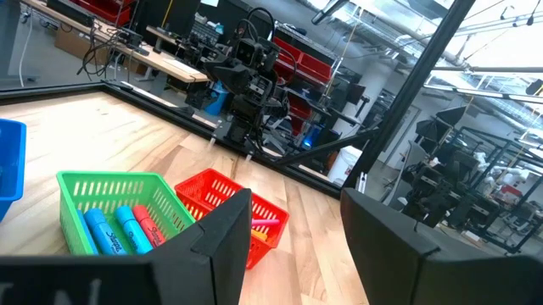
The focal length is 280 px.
How far does the hand need to go straight ahead to be even with the green basket near [103, 190]? Measure in cm.
18.4

Is the gripper going to be short of the pink marker near [263, 221] even after moving 10 cm in the direction it points?
yep

Determine if the end effector, advanced 6 cm along its pointing direction, would still be short of the blue marker near [138, 240].
yep

